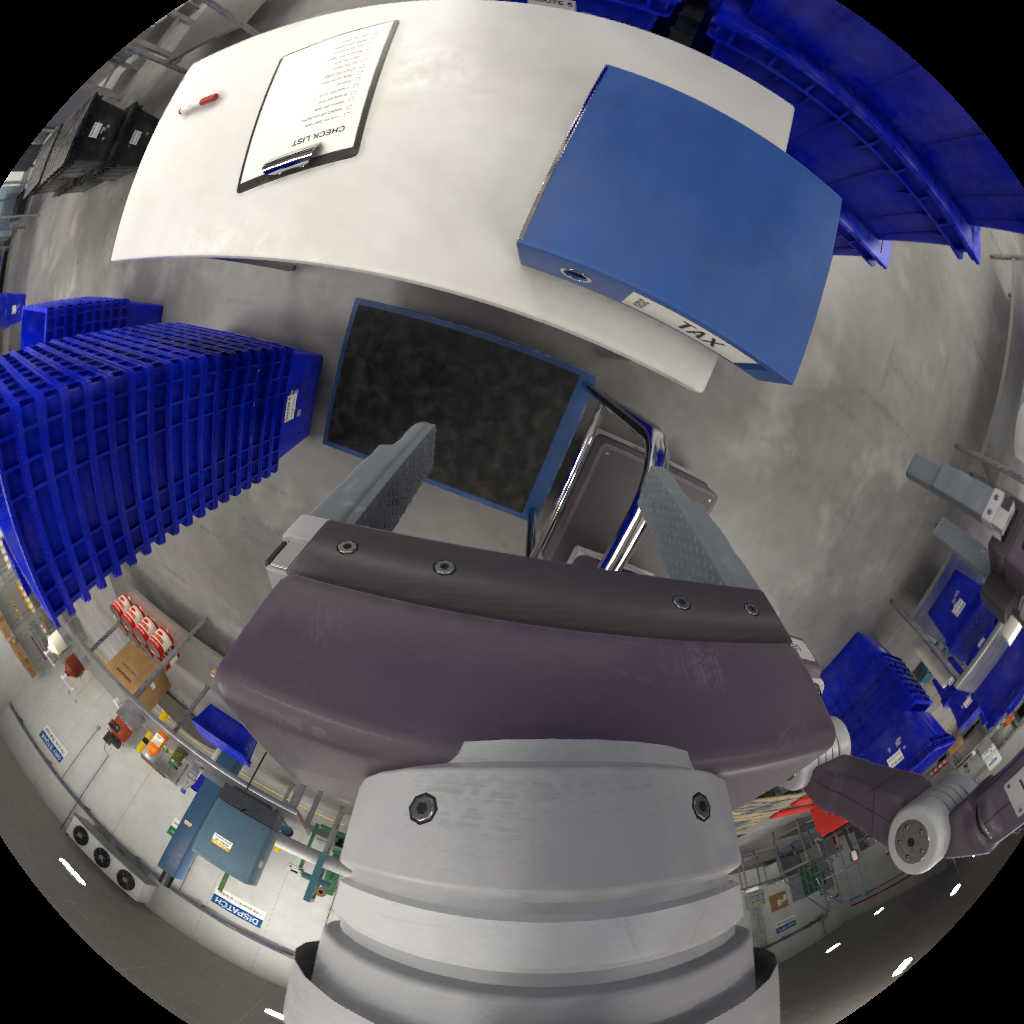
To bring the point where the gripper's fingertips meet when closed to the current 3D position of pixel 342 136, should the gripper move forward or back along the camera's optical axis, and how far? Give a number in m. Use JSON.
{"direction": "forward", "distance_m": 0.078}

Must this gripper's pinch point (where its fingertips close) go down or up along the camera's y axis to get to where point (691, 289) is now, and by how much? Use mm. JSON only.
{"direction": "up", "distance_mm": 187}

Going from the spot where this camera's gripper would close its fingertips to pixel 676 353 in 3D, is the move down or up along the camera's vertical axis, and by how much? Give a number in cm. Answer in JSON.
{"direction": "up", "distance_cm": 16.0}

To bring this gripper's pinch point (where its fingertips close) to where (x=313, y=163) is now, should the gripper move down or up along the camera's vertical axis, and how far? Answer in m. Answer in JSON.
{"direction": "up", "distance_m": 0.450}

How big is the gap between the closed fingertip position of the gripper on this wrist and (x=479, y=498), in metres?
0.919

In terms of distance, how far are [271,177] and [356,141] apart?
145mm

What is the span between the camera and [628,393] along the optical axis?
3.540 ft

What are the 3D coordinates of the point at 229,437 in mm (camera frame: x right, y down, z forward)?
(-726, -191, 730)

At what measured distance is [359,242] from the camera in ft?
1.110

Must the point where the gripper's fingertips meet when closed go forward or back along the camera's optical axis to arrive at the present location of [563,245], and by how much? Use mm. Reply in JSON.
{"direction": "forward", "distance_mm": 87}

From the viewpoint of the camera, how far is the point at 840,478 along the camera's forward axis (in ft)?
3.563

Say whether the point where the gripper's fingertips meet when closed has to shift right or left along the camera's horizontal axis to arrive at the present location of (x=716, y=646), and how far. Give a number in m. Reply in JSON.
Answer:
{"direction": "right", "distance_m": 0.025}

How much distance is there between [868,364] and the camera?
875 millimetres

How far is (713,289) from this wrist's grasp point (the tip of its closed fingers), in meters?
0.276

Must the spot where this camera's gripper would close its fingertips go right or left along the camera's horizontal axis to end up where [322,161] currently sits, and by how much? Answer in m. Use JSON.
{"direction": "left", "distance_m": 0.270}

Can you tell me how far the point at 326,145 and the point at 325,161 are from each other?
3.0cm

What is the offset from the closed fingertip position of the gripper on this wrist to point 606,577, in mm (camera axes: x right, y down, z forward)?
(5, 38, -108)

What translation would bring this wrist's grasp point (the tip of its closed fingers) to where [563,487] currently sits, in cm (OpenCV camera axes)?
(8.7, -2.5, 53.7)

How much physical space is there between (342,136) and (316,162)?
0.167 ft

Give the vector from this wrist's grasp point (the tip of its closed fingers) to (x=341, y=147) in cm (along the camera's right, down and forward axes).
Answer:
(-24.1, -45.8, 8.6)
